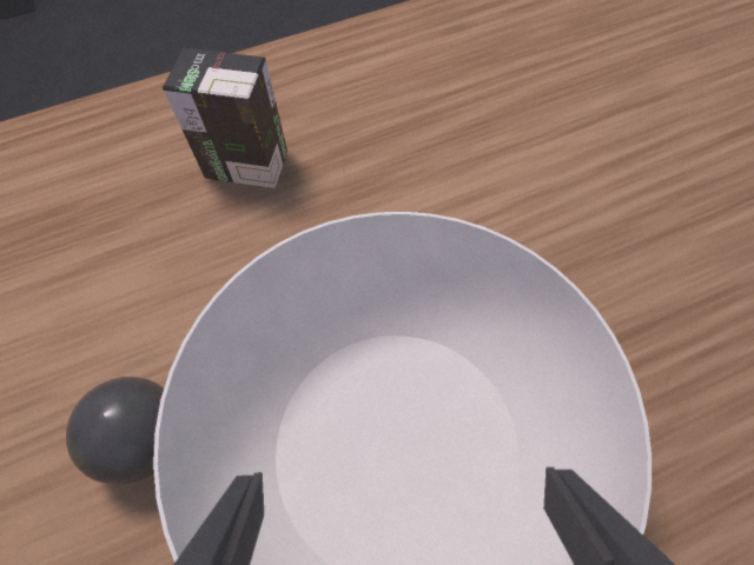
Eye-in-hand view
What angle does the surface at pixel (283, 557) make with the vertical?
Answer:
around 41 degrees
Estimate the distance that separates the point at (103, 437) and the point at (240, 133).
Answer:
around 15.2 centimeters
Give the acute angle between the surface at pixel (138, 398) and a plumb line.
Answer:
around 52 degrees
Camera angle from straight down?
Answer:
around 28 degrees
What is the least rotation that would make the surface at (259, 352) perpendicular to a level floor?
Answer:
around 29 degrees
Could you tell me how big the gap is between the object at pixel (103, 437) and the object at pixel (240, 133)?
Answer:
around 12.4 centimeters
